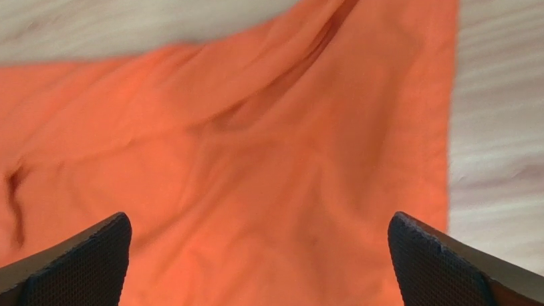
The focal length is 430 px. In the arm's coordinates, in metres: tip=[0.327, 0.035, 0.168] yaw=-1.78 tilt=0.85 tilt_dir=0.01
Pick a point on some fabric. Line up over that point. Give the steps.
Fabric: at (258, 139)
Spot straight below the gripper: (320, 176)
Offset right in the picture ≈ -0.043 m
Offset up in the picture ≈ 0.027 m
Picture right, in the arm's axes = (cos(yaw), sin(yaw)) = (cos(-1.78), sin(-1.78)) = (-0.208, -0.978)
Picture up, in the arm's axes = (-sin(yaw), cos(yaw)) = (0.978, -0.208)
Move = offset right × picture right + offset up × picture up = -0.043 × (-0.208, -0.978) + 0.027 × (0.978, -0.208) = (0.035, 0.036) m
New position = tip + move = (0.327, 0.035) + (0.035, 0.036) = (0.362, 0.071) m
Distance to move = √(0.035² + 0.036²) = 0.050 m
Lined up already (within 0.02 m)? 0.050 ≥ 0.02, so no
